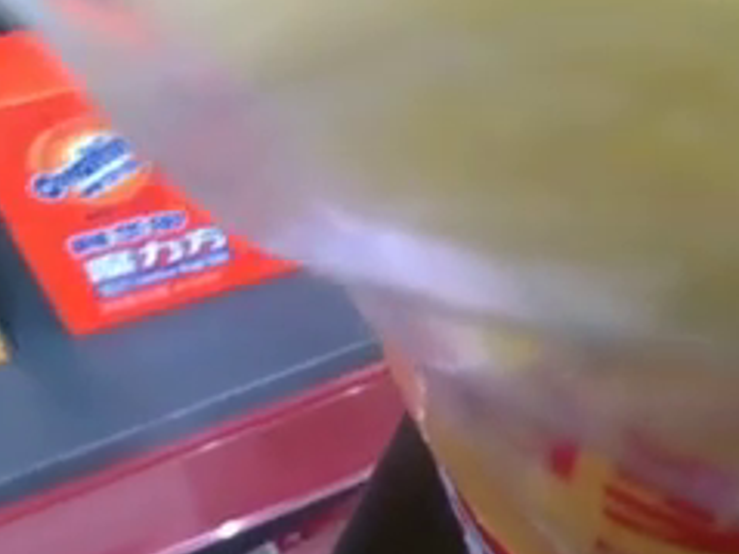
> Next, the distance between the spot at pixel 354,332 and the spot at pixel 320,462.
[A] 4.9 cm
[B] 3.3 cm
[A]
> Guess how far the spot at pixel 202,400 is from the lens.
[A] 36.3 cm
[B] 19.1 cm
[A]
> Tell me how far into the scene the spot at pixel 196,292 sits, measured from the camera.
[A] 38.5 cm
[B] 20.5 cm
[A]
